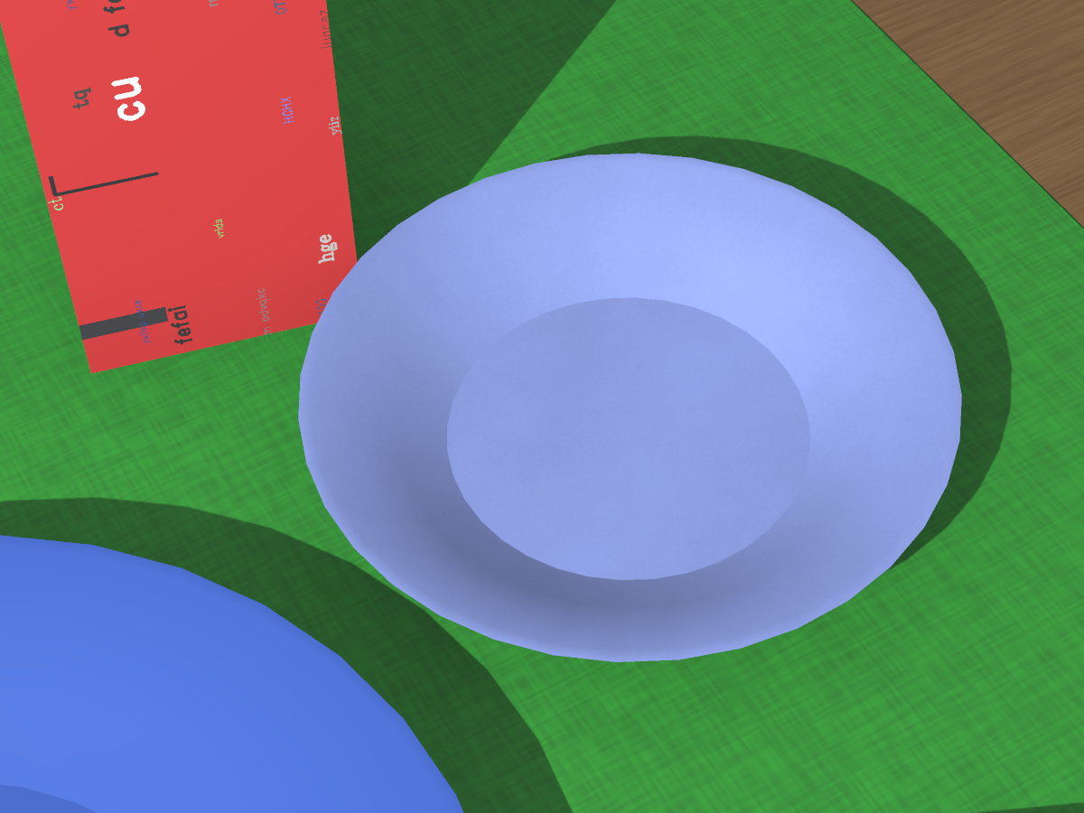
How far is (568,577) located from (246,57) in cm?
14.3

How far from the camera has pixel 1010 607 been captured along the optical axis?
1.834ft

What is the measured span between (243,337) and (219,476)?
45mm

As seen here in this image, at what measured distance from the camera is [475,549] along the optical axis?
56.3 cm

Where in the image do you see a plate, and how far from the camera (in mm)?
(630,407), 595 mm

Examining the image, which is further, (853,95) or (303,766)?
(853,95)

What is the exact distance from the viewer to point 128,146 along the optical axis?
557 mm

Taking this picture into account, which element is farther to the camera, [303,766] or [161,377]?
[161,377]

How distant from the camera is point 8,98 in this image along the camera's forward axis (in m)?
0.68

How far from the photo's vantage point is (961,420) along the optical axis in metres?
0.60

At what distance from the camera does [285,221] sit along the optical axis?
23.19 inches

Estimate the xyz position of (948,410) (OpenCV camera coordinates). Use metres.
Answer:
(0.097, 0.001, 0.569)

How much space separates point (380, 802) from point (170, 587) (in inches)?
2.92

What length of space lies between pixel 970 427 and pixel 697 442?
2.72 inches

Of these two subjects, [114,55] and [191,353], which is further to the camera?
[191,353]

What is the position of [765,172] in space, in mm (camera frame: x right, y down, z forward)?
(62, -64, 653)

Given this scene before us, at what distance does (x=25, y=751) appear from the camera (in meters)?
0.53

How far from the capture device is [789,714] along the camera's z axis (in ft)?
1.78
